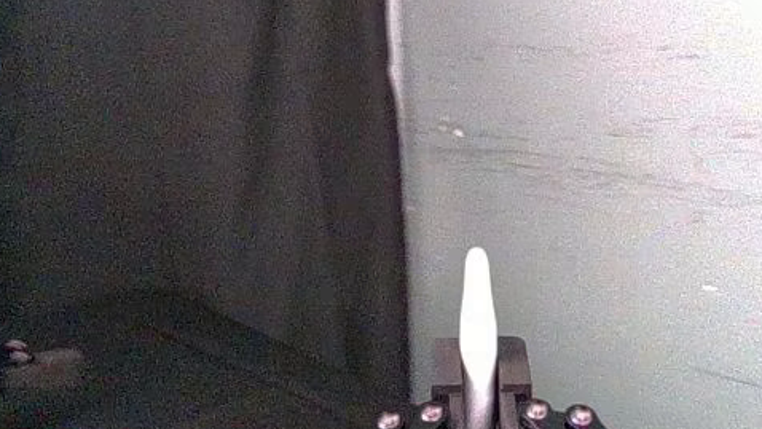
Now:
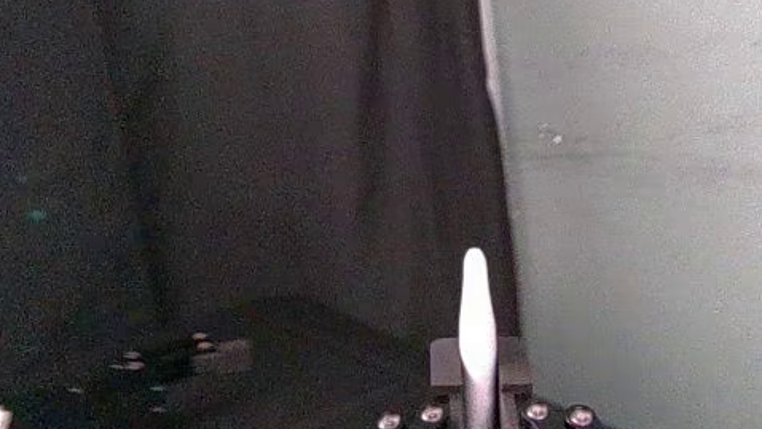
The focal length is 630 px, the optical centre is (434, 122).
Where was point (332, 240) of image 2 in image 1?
[208, 229]
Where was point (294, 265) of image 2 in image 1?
[162, 256]
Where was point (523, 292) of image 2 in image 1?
[412, 291]
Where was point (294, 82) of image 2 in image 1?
[174, 52]
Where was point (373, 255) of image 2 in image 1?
[254, 248]
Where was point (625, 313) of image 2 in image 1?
[515, 316]
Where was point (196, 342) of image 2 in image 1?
[10, 351]
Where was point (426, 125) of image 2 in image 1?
[320, 110]
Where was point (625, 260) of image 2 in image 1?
[518, 262]
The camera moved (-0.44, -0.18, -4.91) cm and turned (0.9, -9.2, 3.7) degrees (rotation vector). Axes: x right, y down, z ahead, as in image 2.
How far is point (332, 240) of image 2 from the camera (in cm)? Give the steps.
In image 1: (208, 229)
Lens distortion: small
Without the rotation = (208, 229) rotated by (-0.9, 9.2, -3.7) degrees = (324, 245)
Parallax in x = 324 - 332 = -8 px, too small to triangulate
Estimated depth ≈ 87.3 cm
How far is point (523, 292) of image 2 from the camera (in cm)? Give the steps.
In image 1: (412, 291)
Lens distortion: small
Without the rotation = (412, 291) rotated by (-0.9, 9.2, -3.7) degrees = (525, 301)
Parallax in y = 301 - 292 = 9 px, too small to triangulate
Estimated depth ≈ 92.8 cm
